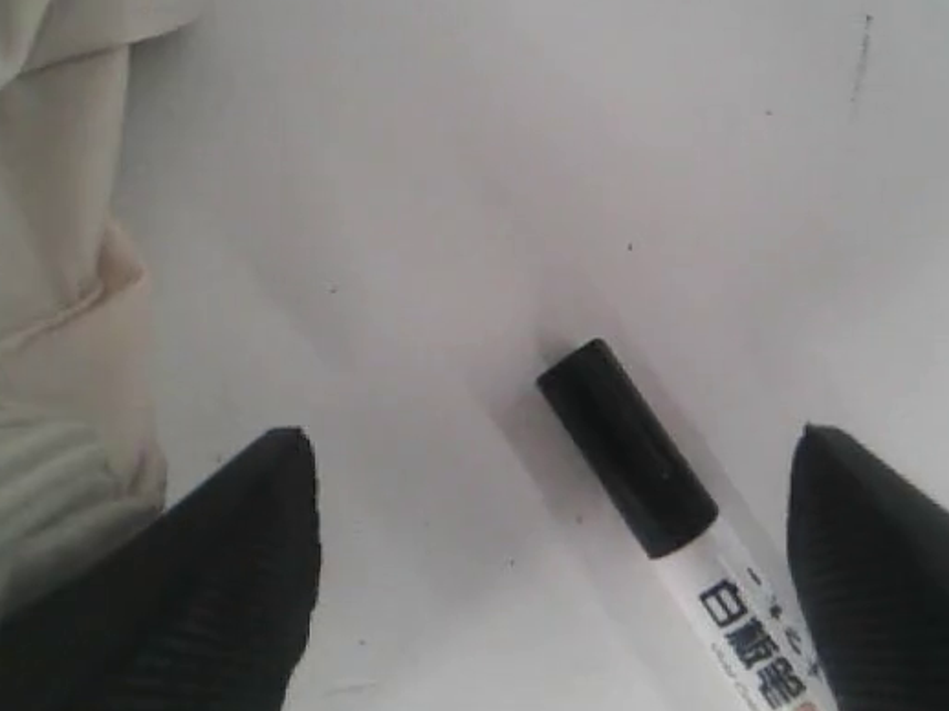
Input: How far do I shift left or right to line up with the marker at (761, 651)?
Output: right 35 mm
Input: Going by the picture from the wrist, should the gripper shift up or shift down to point at the black cap at (664, 503)?
Output: down
Input: To center the gripper on the black cap at (664, 503), go left or right?
Output: right
Input: What distance separates the black cap at (664, 503) from the camera?
Output: 153 mm
Input: What's the along-axis gap between the gripper tips and the marker at (761, 651)?
Output: 16 mm
Input: For pointing straight at the marker at (761, 651), is the needed shift up or down in the camera frame?
Output: down
